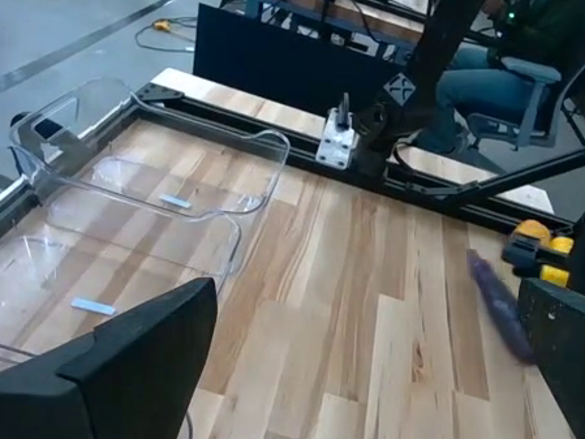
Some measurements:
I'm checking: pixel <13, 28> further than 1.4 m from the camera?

yes

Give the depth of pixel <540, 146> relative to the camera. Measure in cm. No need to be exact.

210 cm

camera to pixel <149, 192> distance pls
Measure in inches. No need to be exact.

22 in

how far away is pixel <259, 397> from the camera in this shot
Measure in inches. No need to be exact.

15 in

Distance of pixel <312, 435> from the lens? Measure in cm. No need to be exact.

37 cm

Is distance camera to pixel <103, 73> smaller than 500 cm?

yes

